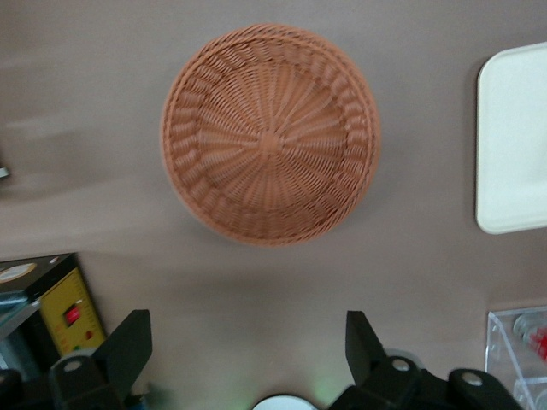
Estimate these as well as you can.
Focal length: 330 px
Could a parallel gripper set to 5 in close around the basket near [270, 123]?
No
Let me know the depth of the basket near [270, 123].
Around 0.477 m
